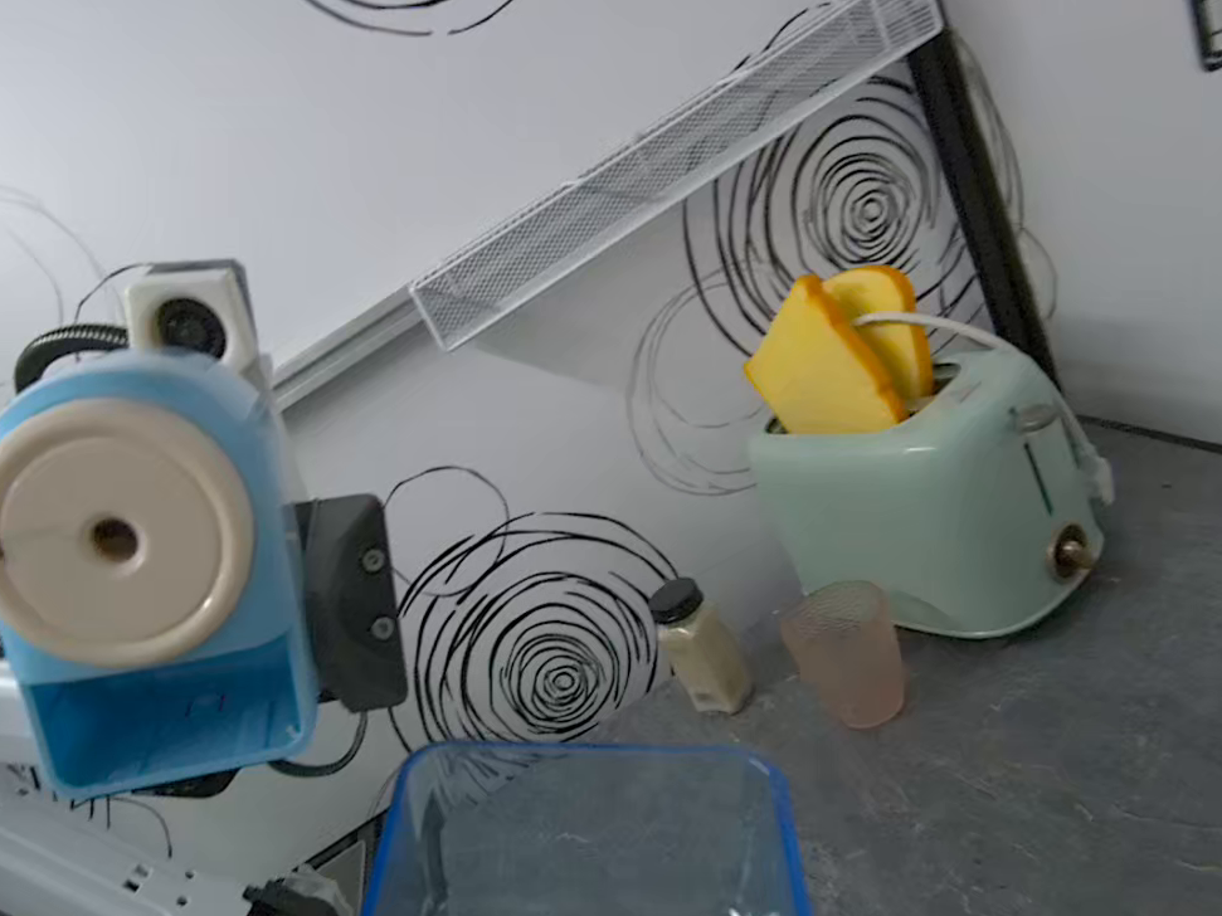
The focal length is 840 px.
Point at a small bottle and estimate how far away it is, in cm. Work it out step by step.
Position in the image: (694, 636)
Edges: (662, 585), (737, 709)
Size in the image = √((737 - 662)² + (709 - 585)²) = 145 px
Real size ≈ 11.5 cm
Distance from the camera = focal length × real size / size in the image = 840 × 11.5 / 145 = 66.6 cm
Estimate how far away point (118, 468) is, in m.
0.155
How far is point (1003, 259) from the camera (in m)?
0.786
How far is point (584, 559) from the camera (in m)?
0.821
